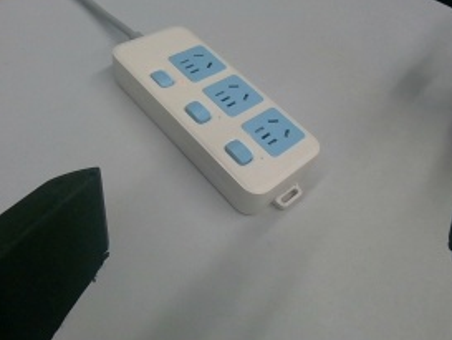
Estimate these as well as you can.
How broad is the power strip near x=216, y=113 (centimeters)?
7.2 cm
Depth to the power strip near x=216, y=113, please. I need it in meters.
0.249 m
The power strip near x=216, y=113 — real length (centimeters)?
17.3 cm
